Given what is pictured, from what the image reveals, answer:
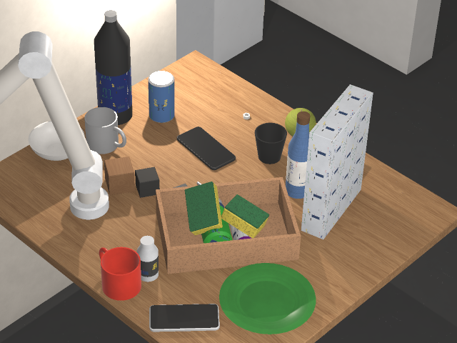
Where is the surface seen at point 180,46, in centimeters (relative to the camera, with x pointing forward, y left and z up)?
(426.2, 16.7, 43.0)

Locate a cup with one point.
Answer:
[270, 142]

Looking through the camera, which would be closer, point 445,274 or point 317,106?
point 445,274

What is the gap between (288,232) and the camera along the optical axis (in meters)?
2.838

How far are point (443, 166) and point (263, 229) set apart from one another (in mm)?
1396

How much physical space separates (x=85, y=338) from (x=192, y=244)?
31.99 inches

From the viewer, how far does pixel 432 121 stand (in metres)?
4.280

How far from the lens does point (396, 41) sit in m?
4.429

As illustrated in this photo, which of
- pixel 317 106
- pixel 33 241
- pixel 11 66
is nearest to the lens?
pixel 11 66

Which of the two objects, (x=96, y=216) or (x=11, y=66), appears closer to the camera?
(x=11, y=66)

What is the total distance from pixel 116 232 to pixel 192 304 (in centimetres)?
29.1

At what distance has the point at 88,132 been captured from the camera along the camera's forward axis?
3028 millimetres

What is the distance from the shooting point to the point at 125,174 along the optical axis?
9.554ft

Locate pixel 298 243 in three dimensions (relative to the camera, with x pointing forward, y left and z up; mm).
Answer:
(2762, -156, -161)

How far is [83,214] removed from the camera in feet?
9.397

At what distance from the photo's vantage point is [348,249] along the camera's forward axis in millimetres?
2825

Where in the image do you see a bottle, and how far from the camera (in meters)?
(148,259), 2.688 meters

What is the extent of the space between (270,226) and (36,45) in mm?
700

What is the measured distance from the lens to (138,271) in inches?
105.13
